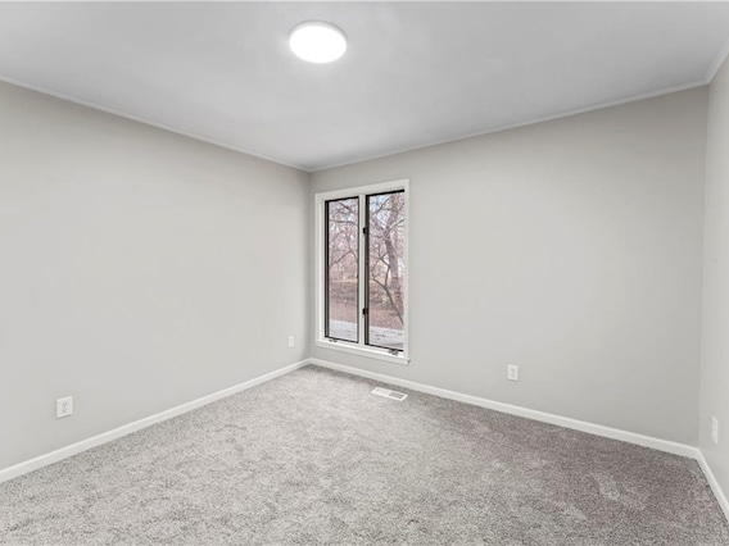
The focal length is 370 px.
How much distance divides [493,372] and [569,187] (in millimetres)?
1565

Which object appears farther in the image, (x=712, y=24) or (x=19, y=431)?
(x=19, y=431)

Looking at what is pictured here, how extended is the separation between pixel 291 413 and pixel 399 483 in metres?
1.22

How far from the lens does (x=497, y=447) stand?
8.18ft

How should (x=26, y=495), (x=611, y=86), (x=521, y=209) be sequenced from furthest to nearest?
(x=521, y=209) > (x=611, y=86) > (x=26, y=495)

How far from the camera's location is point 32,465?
220cm

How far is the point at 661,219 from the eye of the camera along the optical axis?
2417mm

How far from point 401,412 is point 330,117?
240 cm

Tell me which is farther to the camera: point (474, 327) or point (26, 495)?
point (474, 327)

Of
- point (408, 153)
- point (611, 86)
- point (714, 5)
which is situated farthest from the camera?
point (408, 153)

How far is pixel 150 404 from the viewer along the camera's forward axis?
283cm

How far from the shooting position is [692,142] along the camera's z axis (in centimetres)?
232

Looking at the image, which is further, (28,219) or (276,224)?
(276,224)

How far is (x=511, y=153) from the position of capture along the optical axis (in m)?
2.99

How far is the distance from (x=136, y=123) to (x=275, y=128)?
1000 mm

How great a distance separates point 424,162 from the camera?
3454mm

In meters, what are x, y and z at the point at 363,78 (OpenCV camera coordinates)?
(-0.01, -1.15, 2.19)

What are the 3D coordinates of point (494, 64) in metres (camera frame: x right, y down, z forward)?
(0.72, -1.15, 2.05)

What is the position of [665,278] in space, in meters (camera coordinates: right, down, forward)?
(1.93, 0.04, 2.41)

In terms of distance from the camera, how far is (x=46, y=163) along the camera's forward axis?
88.5 inches

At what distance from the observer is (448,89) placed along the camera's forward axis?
234 cm

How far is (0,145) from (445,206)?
3076 millimetres

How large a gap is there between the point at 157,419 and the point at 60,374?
2.56 feet
